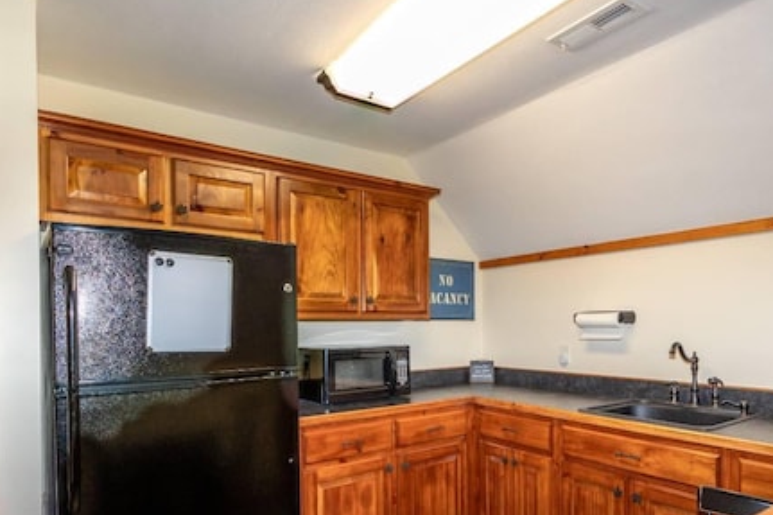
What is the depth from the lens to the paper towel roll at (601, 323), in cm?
297.1
